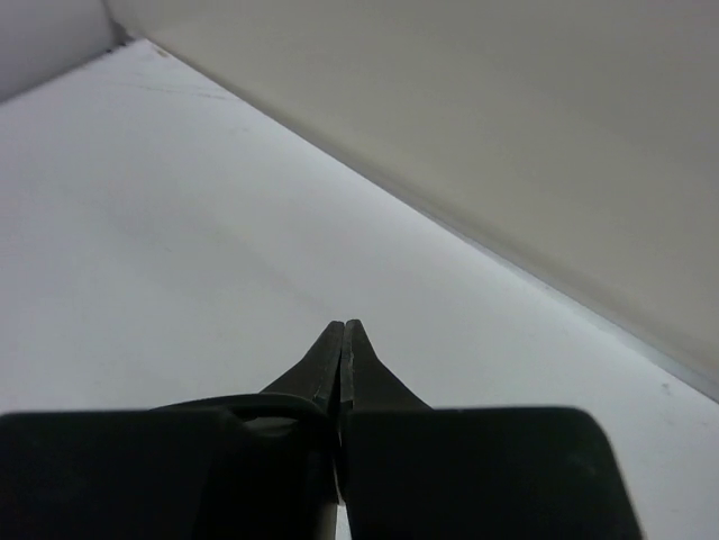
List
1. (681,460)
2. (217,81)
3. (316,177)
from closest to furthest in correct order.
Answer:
(681,460) < (316,177) < (217,81)

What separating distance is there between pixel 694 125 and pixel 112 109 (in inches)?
29.89

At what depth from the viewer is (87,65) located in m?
0.743

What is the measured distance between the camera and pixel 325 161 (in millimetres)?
674

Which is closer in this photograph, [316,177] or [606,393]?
[606,393]

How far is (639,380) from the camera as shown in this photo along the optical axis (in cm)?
52.7

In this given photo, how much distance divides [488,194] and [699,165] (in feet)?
0.735

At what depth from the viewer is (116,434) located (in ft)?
0.108

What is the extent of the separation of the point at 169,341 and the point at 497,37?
0.470 meters

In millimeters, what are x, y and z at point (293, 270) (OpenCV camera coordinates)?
(-86, -4, 566)

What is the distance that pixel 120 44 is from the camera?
2.774ft

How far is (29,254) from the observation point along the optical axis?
0.543 meters

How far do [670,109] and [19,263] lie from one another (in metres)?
0.714

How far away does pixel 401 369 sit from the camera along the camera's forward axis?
508 millimetres

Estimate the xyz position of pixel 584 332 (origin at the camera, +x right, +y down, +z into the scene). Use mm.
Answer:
(281, 74, 556)

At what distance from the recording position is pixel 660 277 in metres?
0.497

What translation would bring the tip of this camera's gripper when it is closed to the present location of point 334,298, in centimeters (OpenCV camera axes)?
(-2.9, 1.2, 40.0)

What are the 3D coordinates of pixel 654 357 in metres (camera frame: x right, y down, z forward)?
(0.364, 0.104, 0.547)

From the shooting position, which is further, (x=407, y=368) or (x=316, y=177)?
(x=316, y=177)

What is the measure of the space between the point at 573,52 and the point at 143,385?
0.537m

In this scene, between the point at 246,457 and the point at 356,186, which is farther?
the point at 356,186

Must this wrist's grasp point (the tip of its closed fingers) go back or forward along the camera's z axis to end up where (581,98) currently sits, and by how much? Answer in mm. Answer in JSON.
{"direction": "forward", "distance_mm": 270}

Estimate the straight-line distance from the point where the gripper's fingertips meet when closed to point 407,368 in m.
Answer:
0.376

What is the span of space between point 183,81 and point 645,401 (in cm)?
82.2

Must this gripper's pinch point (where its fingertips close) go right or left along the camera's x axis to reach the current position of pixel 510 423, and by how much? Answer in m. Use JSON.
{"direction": "right", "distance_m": 0.016}

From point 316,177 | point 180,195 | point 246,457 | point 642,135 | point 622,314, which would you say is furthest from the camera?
point 316,177

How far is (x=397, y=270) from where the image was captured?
581 millimetres
